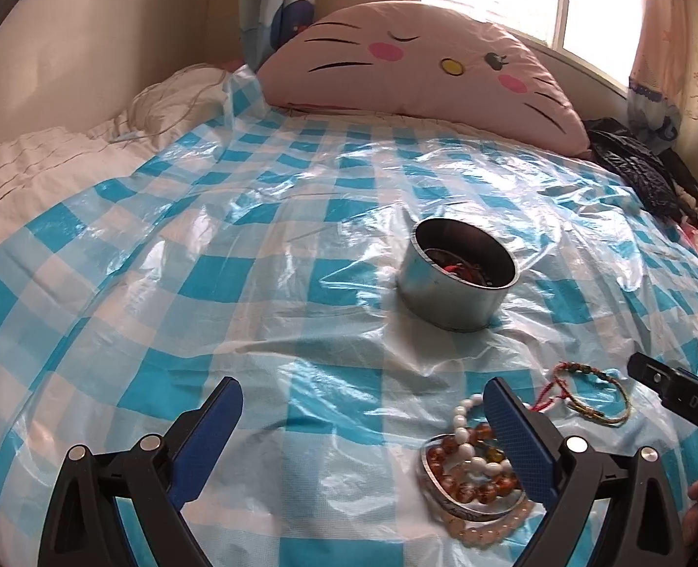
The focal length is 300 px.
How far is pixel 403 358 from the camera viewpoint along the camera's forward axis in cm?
19.4

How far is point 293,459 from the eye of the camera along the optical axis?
123 millimetres

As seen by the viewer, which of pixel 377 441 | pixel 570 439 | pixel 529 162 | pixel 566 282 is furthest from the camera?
pixel 529 162

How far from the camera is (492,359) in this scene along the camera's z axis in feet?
0.65

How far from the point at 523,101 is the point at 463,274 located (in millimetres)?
808

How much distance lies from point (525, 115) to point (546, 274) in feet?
2.38

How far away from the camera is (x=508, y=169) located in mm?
586

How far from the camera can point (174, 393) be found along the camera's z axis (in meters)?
0.16

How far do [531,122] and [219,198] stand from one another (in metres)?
0.89

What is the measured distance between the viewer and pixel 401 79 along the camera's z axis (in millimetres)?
714

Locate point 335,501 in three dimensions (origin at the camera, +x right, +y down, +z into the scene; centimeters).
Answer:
(-0.7, 9.3, 10.5)

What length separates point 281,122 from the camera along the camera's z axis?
0.69 metres

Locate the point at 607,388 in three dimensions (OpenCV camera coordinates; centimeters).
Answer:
(21.7, 8.7, 17.3)

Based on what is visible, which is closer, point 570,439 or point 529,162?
point 570,439

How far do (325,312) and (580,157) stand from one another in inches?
40.47

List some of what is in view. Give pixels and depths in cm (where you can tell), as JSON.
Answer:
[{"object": "braided multicolour cord bracelet", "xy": [591, 394]}, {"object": "round metal tin", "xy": [455, 281], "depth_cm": 20.4}, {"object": "silver bangle", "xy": [461, 508]}, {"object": "blue-and-white checked plastic sheet", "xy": [265, 281], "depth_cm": 24.1}, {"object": "window", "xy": [524, 7]}, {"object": "large pink cat-face pillow", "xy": [412, 70], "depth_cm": 69.5}]

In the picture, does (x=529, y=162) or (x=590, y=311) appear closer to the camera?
(x=590, y=311)

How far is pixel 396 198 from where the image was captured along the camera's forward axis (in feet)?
1.21
